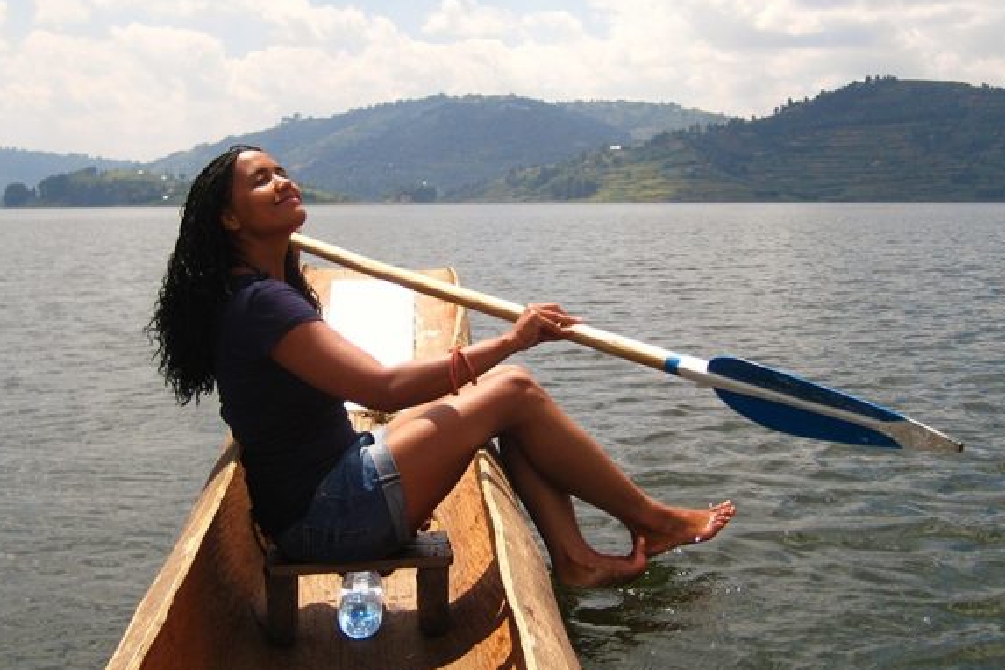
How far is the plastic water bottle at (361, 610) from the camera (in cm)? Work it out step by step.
Edge pixels: (359, 571), (359, 641)
Actual size ~ 37.3 cm
Apparent size = 641 - 571 = 70 px
Focal length ~ 1070 px
Depth = focal length * actual size / apparent size = 1070 * 37.3 / 70 = 570.2 cm
